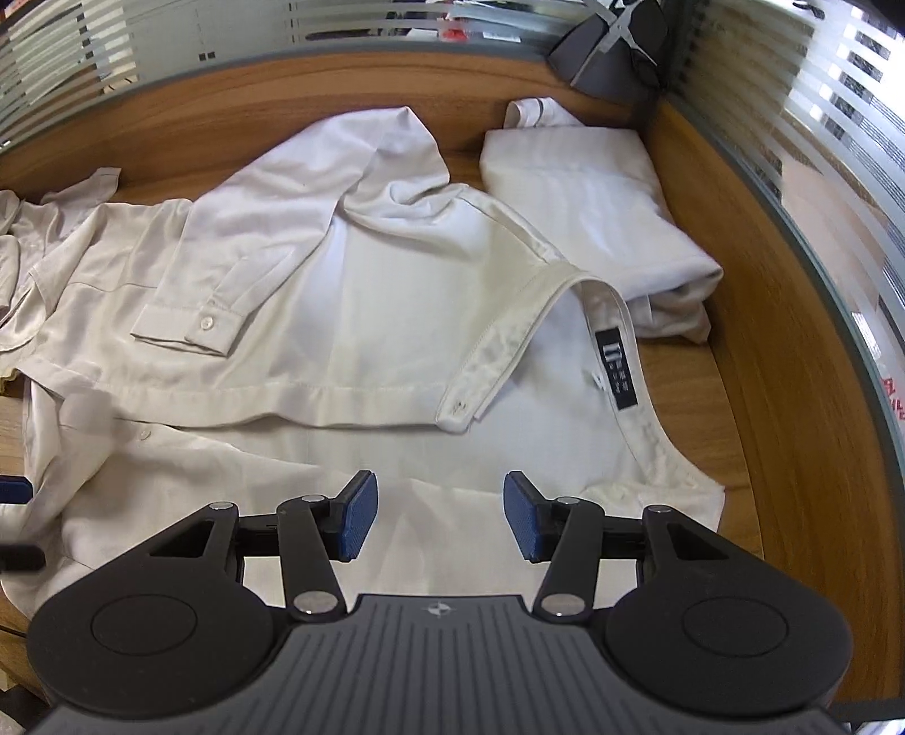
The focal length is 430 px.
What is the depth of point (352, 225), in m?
0.328
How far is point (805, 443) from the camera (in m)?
0.205
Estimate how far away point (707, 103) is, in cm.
26.2
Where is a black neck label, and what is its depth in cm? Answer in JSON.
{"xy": [611, 348], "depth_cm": 27.3}
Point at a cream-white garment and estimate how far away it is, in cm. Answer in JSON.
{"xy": [586, 185], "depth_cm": 32.7}
